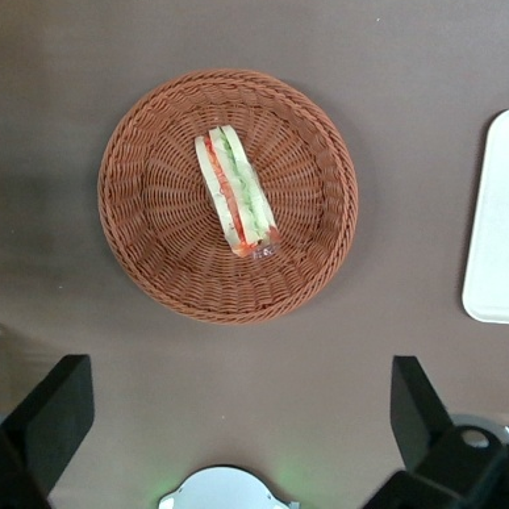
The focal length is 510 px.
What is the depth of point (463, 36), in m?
0.57
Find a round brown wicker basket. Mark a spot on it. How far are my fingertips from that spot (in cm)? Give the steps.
Where the fingertips would meet: pixel (245, 363), depth ≈ 16.3 cm
Round brown wicker basket: pixel (165, 236), depth ≈ 62.5 cm
Forward = object depth - fingertip depth = 62.5 - 16.3 = 46.2 cm
Right of the fingertips ≈ -13.3 cm
Down from the fingertips ≈ -0.9 cm
Distance = √(forward² + right² + down²) = √(46.2² + (-13.3)² + (-0.9)²) = 48.1 cm
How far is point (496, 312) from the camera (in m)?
0.64
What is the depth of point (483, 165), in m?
0.60
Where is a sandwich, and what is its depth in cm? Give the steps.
Pixel: (246, 218)
Edge pixels: (213, 202), (260, 184)
Size in pixels = √((260 - 213)² + (202 - 184)²) = 50 px
True size ≈ 5.1 cm
Distance = focal length · true size / size in pixels = 510 · 5.1 / 50 = 52.0 cm
